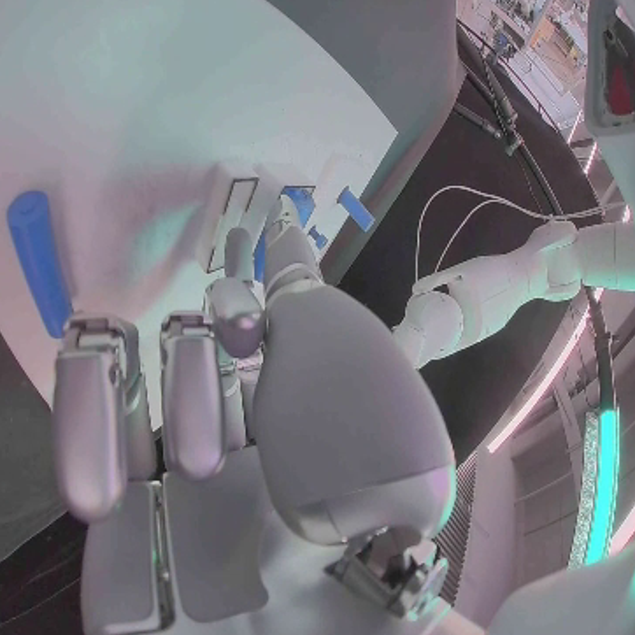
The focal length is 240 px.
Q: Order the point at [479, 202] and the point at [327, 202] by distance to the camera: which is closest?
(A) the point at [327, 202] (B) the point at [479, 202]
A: A
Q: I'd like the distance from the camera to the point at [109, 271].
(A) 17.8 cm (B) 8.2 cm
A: B
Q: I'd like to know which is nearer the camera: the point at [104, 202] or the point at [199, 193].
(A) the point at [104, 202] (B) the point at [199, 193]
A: A
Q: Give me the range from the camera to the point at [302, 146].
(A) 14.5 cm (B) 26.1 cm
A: A
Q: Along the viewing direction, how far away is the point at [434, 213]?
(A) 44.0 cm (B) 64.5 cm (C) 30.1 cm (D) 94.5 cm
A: B
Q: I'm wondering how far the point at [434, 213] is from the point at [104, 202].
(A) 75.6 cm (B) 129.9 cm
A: A
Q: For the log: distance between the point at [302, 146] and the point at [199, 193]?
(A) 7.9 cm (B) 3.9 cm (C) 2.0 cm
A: A
